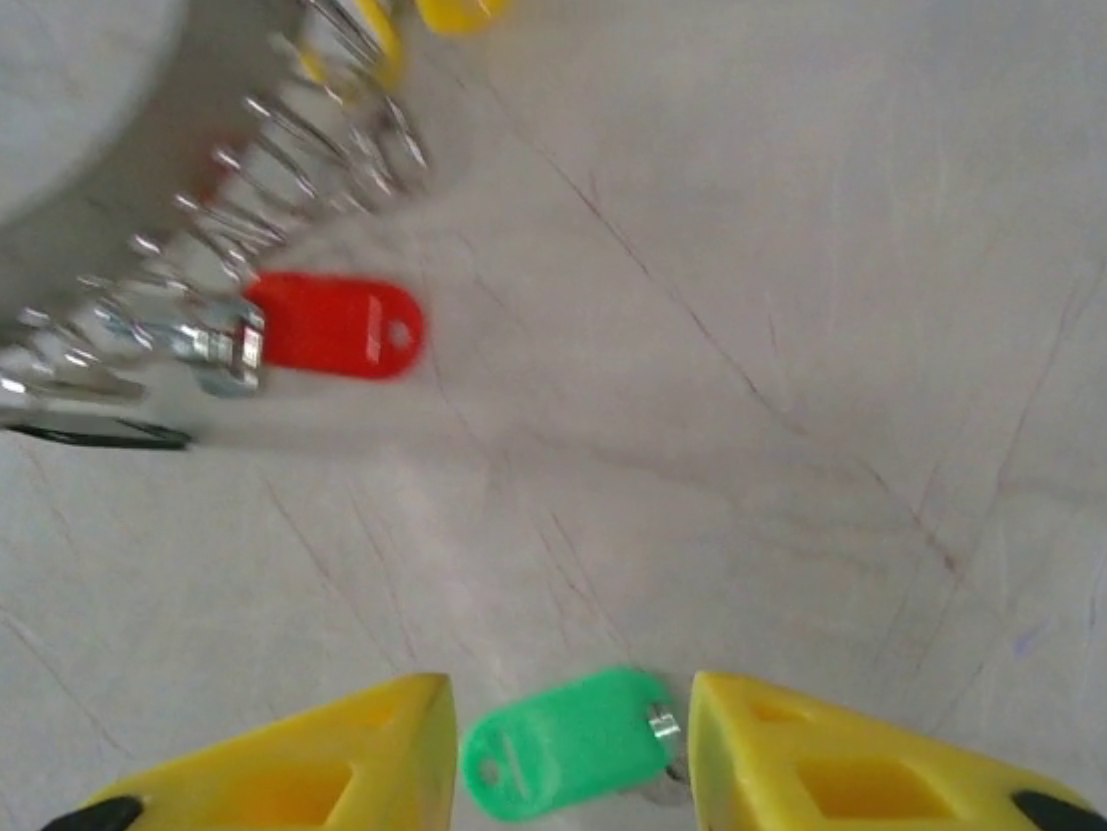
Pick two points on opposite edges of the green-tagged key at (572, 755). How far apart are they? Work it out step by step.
Real span ≈ 2.2 cm
Opposite edges: (552, 689), (586, 801)
Span in the image = √((586 − 552)² + (801 − 689)²) = 117 px
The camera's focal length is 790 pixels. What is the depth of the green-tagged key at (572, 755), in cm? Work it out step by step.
Depth = focal length × real span / span in the image = 790 × 2.2 / 117 = 14.9 cm
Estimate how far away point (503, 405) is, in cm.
16.7
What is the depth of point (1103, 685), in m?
0.134
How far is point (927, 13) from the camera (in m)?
0.143
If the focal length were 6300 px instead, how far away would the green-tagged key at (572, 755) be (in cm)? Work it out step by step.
Depth = focal length × real span / span in the image = 6300 × 2.2 / 117 = 118.5 cm
